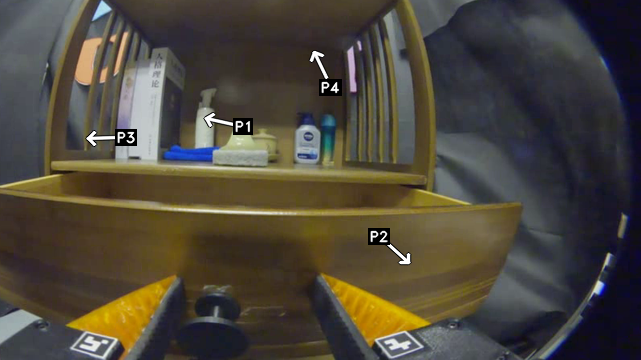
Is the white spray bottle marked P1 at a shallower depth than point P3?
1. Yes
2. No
2
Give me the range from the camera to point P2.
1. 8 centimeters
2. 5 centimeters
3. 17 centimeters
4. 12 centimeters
3
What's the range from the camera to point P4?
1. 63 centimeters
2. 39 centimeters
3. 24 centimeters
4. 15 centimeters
1
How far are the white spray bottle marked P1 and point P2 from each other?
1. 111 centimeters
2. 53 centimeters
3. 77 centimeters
2
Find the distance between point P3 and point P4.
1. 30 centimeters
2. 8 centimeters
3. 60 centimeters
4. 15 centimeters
3
